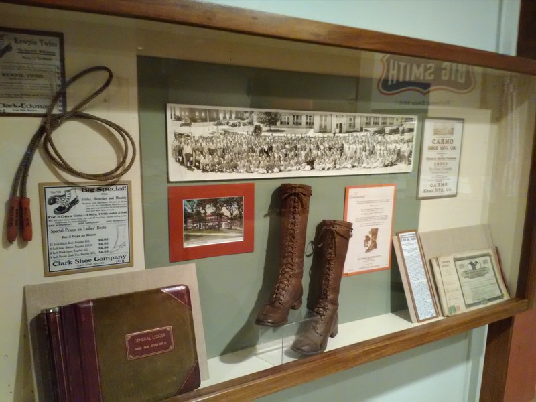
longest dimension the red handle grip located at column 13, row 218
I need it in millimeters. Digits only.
108
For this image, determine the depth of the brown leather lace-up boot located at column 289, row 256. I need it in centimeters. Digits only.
161.7
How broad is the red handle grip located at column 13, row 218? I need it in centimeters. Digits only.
2.6
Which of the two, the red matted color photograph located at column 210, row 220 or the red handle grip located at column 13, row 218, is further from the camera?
red matted color photograph
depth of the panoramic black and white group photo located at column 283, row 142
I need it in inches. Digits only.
63.7
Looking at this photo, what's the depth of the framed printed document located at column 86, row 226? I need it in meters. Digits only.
1.390
